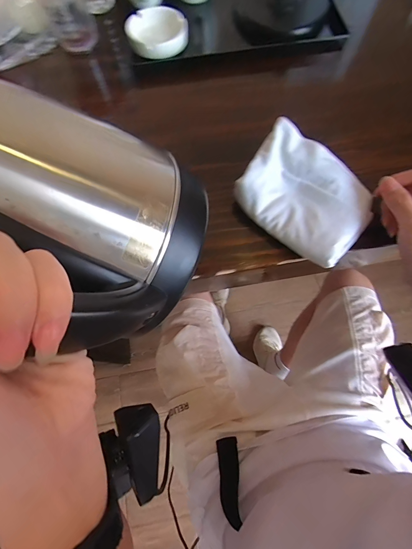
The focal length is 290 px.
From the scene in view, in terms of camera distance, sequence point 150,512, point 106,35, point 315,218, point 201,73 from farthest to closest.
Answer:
point 150,512 → point 106,35 → point 201,73 → point 315,218

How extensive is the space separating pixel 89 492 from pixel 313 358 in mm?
528

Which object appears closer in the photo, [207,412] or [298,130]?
[298,130]

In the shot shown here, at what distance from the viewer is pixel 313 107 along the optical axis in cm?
63.4

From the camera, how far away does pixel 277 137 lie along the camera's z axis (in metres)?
0.32

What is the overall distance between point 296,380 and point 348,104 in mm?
568

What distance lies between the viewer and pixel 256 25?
18.53 inches

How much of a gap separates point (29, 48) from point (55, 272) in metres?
0.49

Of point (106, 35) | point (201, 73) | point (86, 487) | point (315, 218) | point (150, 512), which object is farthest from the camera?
point (150, 512)

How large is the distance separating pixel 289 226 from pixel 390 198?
10.2 cm

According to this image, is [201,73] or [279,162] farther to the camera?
[201,73]

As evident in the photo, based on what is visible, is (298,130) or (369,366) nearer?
(298,130)

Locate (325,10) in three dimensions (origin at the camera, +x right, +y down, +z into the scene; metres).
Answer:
(0.190, -0.418, 0.459)

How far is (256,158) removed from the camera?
12.72 inches

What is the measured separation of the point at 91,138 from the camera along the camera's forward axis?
181 mm

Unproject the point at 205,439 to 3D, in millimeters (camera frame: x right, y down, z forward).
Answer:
(0, 263, 461)

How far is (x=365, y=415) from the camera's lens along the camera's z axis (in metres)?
0.47

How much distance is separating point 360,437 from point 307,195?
365mm

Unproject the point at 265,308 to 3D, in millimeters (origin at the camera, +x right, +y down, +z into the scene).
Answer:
(231, 130, 1121)

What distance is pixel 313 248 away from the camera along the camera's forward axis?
0.31 metres

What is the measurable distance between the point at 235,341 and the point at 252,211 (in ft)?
2.55

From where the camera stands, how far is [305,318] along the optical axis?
75.4 cm

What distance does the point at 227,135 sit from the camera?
0.41 metres
